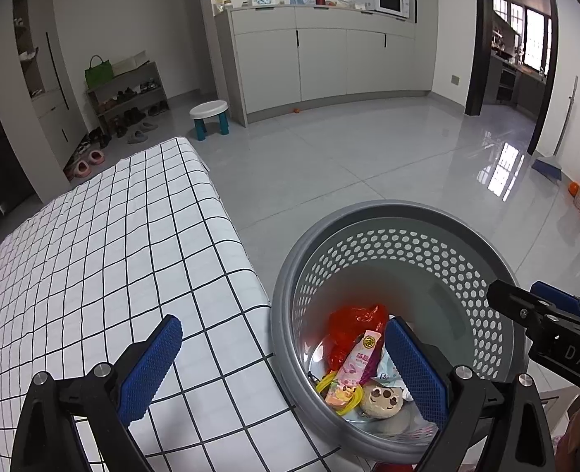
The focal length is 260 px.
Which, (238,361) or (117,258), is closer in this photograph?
(238,361)

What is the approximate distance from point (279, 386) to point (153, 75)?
302.5 cm

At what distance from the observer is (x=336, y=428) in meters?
0.13

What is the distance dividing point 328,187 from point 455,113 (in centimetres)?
190.9

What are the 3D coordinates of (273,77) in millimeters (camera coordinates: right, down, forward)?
(-102, -1042, 1435)

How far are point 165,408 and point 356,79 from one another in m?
2.18

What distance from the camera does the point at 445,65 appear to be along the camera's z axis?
1.79 metres

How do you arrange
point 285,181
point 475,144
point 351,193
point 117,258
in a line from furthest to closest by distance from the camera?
point 475,144 → point 285,181 → point 351,193 → point 117,258

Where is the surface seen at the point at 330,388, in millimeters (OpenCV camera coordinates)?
(60, 219, 315)

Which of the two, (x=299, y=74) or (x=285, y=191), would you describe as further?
(x=299, y=74)

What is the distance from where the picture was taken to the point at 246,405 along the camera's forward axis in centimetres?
16.1

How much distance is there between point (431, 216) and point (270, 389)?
251mm

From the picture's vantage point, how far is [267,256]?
0.84 m

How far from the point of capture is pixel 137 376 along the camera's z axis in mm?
60

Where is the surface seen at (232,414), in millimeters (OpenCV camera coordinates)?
(-44, 136, 156)

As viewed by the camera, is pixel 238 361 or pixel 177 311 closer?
pixel 238 361

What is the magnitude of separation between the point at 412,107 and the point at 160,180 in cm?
223.9

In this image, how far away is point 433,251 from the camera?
11.45 inches

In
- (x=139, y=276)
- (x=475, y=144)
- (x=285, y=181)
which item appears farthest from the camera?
(x=475, y=144)

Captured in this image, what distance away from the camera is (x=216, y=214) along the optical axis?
0.32 metres

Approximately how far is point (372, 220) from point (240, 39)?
1498 mm

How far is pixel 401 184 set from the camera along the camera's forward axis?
3.496ft

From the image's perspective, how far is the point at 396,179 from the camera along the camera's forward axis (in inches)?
43.03
